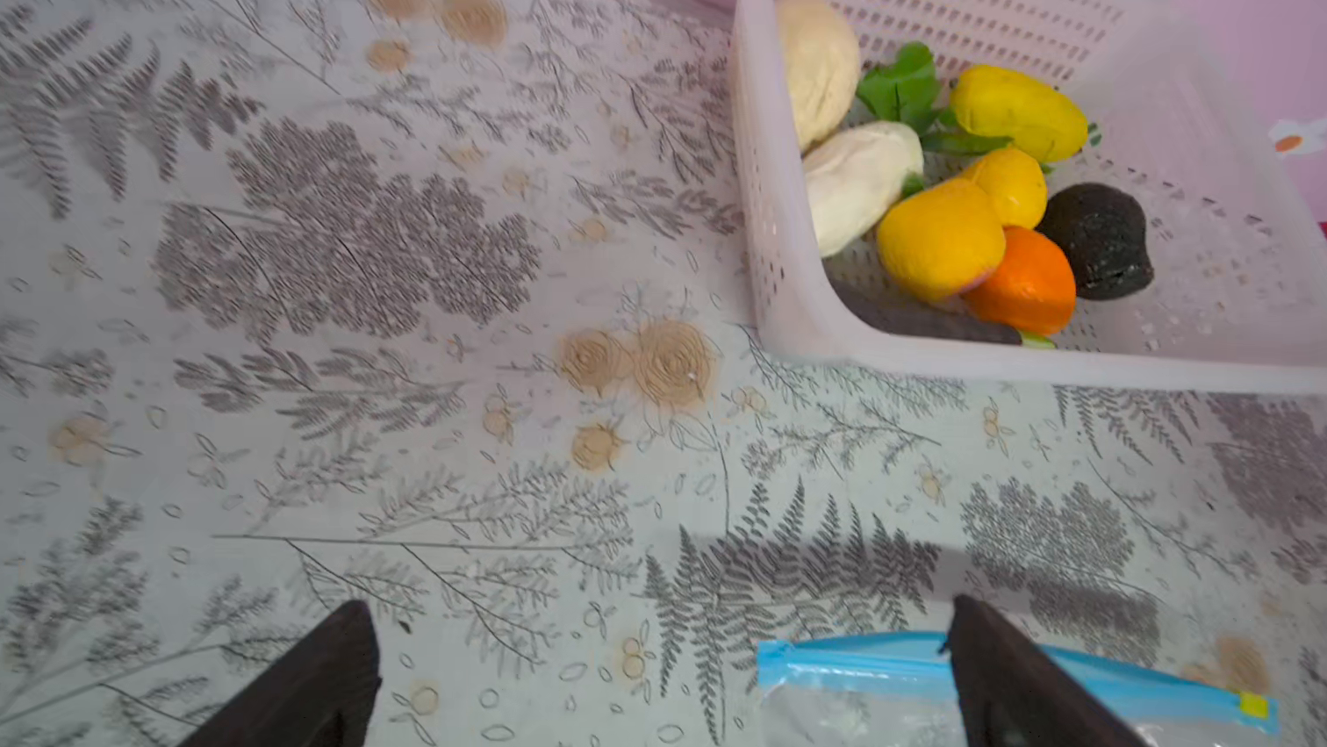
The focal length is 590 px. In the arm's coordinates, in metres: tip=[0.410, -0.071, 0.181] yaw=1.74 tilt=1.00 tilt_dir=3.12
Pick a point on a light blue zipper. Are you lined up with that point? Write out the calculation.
Light blue zipper: at (829, 663)
Going straight down, the gripper lands at: (542, 648)
Error right in the image ≈ 0.099 m
Error up in the image ≈ -0.006 m
Image right, in the arm's axes = (cos(yaw), sin(yaw)) = (cos(1.74), sin(1.74)) = (-0.168, 0.986)
Image up, in the arm's axes = (-sin(yaw), cos(yaw)) = (-0.986, -0.168)
Move = error right * image right + error up * image up = 0.099 * (-0.168, 0.986) + (-0.006) * (-0.986, -0.168) = (-0.011, 0.099) m
Target = tip + move = (0.410, -0.071) + (-0.011, 0.099) = (0.399, 0.028) m
Length of the move = sqrt((-0.011)^2 + 0.099^2) = 0.100 m
Lined up (within 0.02 m)? 0.100 >= 0.02, so no
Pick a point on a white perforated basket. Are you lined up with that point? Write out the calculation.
White perforated basket: at (1245, 319)
Going straight down, the gripper lands at: (542, 648)
Error right in the image ≈ 0.402 m
Error up in the image ≈ 0.160 m
Image right, in the arm's axes = (cos(yaw), sin(yaw)) = (cos(1.74), sin(1.74)) = (-0.168, 0.986)
Image up, in the arm's axes = (-sin(yaw), cos(yaw)) = (-0.986, -0.168)
Move = error right * image right + error up * image up = 0.402 * (-0.168, 0.986) + 0.160 * (-0.986, -0.168) = (-0.225, 0.369) m
Target = tip + move = (0.410, -0.071) + (-0.225, 0.369) = (0.185, 0.298) m
Length of the move = sqrt((-0.225)^2 + 0.369^2) = 0.432 m
Lined up (within 0.02 m)? 0.432 >= 0.02, so no
